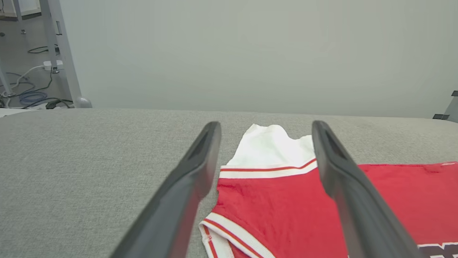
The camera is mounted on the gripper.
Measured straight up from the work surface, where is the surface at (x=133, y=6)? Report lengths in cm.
15.0
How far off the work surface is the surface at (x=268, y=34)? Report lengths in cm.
11.9
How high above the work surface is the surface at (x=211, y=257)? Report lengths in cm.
0.0
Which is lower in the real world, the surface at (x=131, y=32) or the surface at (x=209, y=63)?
surface at (x=209, y=63)
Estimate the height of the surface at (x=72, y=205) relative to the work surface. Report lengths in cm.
0.0
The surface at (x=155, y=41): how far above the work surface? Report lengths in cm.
6.9
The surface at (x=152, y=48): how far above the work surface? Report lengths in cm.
4.9
